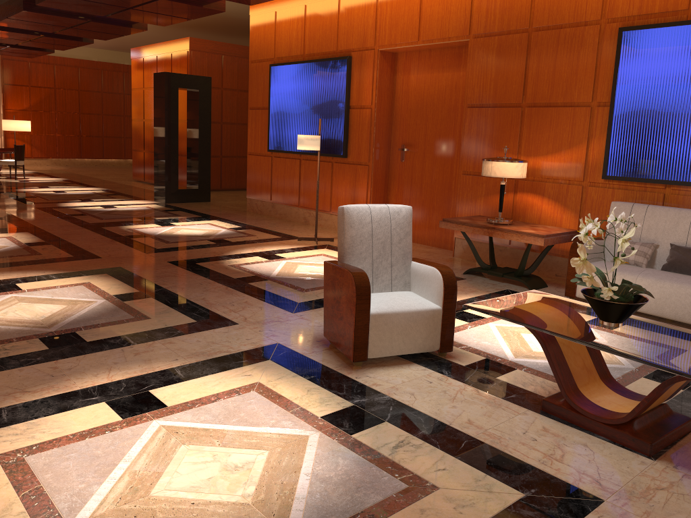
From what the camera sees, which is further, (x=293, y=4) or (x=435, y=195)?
(x=293, y=4)

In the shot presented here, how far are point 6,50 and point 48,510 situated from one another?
16.5 metres

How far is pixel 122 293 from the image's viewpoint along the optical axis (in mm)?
5190

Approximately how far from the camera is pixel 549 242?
5641mm

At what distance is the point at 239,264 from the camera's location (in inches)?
257

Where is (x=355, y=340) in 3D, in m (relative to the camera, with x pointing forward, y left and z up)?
(3.69, -0.06, -0.65)

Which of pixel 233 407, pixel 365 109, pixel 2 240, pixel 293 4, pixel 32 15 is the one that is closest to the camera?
pixel 233 407

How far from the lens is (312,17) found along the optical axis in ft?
30.2

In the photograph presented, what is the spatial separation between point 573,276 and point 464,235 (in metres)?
1.27

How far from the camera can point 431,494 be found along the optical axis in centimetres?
243

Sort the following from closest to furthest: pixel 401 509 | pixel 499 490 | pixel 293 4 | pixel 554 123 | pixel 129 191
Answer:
pixel 401 509, pixel 499 490, pixel 554 123, pixel 293 4, pixel 129 191

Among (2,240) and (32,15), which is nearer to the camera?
(2,240)

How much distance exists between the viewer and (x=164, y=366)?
11.9ft

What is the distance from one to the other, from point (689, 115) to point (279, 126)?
625 centimetres

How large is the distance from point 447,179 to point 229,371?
506 centimetres

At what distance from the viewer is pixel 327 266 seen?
160 inches

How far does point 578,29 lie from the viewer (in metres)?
6.09

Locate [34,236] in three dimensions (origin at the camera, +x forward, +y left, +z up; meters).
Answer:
(7.62, 3.97, -0.02)

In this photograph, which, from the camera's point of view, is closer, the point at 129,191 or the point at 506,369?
the point at 506,369

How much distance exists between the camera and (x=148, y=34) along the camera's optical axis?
1771cm

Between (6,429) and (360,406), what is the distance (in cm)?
171

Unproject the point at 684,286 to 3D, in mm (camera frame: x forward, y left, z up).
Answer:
(4849, -2750, -416)

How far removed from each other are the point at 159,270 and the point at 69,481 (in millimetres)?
3799
